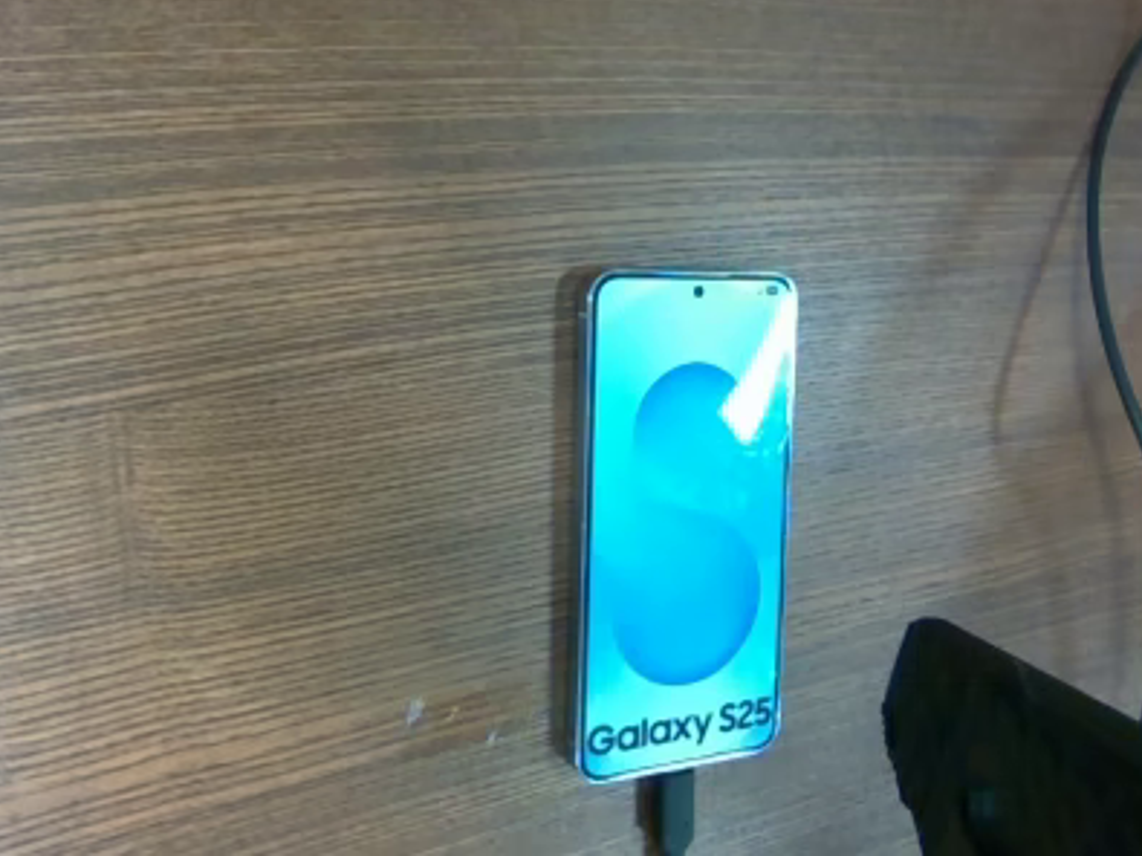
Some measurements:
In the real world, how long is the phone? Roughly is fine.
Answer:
The physical length of the phone comes to roughly 144 mm.
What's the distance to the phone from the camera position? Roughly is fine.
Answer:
The distance from the camera to the phone is 267 mm.
